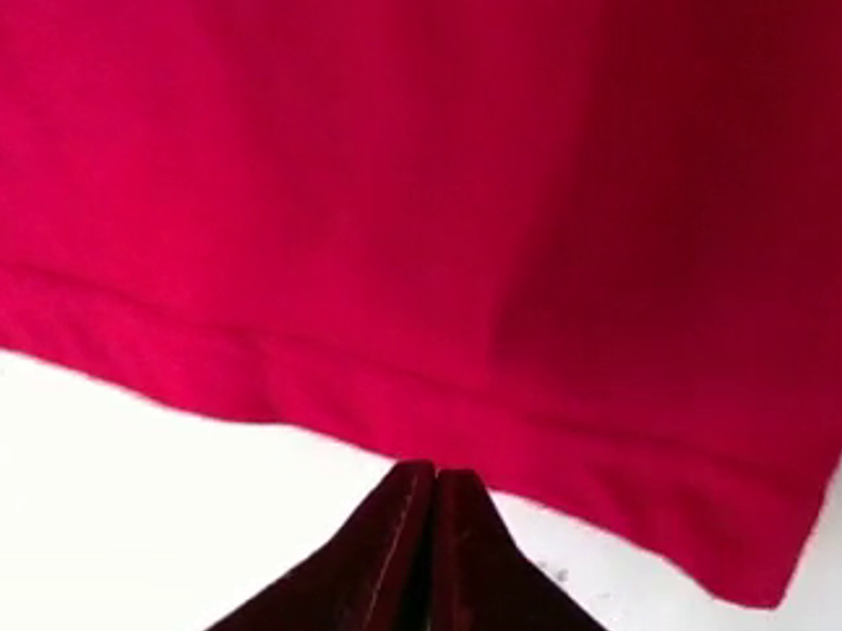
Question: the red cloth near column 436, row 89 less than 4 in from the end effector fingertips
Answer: Yes.

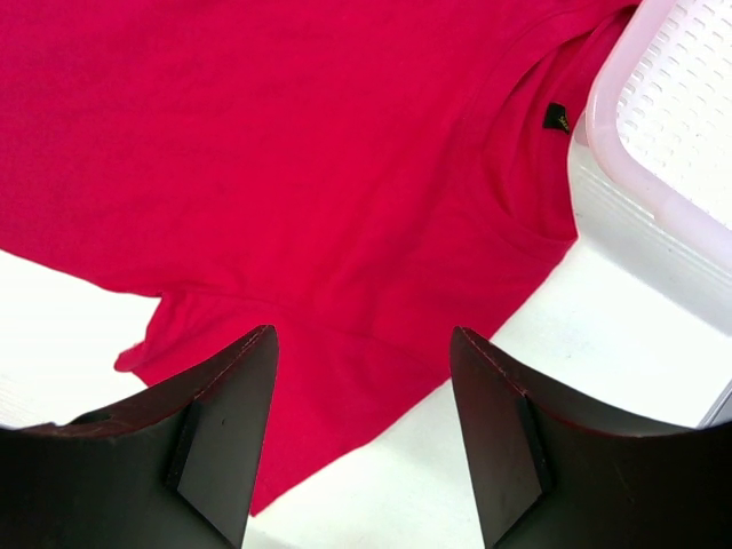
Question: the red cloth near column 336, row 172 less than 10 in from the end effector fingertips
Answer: Yes.

